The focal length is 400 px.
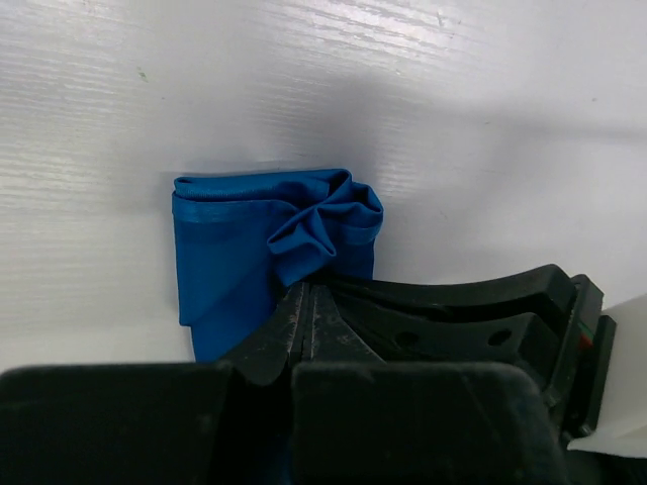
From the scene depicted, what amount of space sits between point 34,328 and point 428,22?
217 millimetres

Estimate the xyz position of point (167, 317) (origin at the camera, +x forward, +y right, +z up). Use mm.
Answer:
(196, -79, -35)

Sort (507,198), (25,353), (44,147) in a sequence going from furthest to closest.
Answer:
1. (507,198)
2. (25,353)
3. (44,147)

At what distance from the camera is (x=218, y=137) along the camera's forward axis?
0.159 meters

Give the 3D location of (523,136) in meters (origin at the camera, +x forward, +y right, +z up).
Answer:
(0.208, 0.104, 0.059)

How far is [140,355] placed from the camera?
0.664 feet

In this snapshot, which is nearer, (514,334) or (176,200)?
(514,334)

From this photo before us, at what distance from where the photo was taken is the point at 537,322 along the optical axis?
0.371 feet

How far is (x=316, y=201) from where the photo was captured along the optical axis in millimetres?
178

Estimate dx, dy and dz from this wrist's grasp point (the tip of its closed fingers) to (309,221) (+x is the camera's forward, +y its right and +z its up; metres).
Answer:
(0.021, -0.001, 0.028)

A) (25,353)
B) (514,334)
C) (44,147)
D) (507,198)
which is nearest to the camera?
(514,334)

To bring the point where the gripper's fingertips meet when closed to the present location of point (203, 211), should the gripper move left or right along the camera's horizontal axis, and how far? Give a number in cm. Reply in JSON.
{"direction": "left", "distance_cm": 4.4}

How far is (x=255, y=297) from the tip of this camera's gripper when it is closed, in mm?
49

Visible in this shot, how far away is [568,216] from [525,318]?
17.6 centimetres

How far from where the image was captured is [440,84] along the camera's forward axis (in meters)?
0.178

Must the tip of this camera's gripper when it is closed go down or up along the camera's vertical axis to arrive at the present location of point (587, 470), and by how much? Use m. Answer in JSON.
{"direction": "down", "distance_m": 0.054}

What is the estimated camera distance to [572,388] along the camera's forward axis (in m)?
0.114

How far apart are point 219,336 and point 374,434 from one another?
0.580ft

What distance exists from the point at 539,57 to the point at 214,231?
0.172 m

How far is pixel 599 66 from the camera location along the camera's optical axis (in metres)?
0.201

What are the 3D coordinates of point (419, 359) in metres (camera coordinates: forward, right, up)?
(0.126, 0.030, -0.035)

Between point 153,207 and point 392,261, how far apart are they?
12.7 centimetres

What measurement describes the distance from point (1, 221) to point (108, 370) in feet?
0.517

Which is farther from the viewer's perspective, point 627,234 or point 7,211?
point 627,234

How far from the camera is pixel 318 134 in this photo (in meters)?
0.172

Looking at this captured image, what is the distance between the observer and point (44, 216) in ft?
0.504

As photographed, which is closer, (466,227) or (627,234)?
(466,227)
